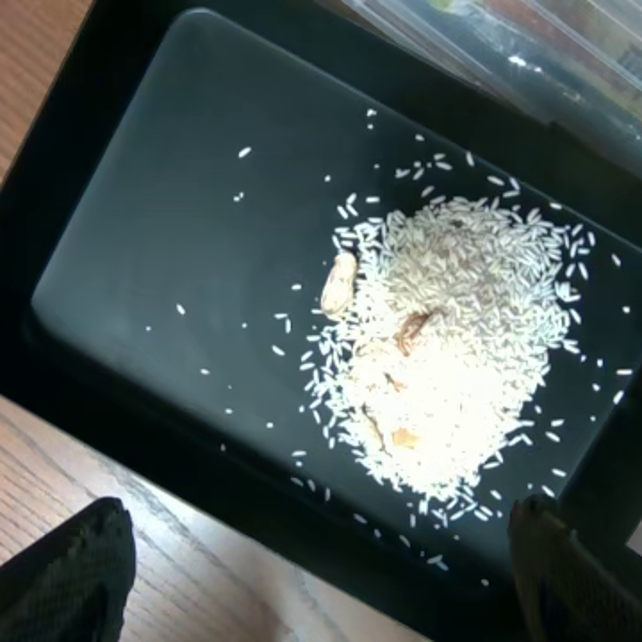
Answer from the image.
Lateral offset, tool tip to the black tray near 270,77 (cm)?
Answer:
Left: 2.0 cm.
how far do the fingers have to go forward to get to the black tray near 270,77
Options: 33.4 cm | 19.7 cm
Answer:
19.7 cm
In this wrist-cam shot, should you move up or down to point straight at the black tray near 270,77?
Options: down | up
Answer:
up
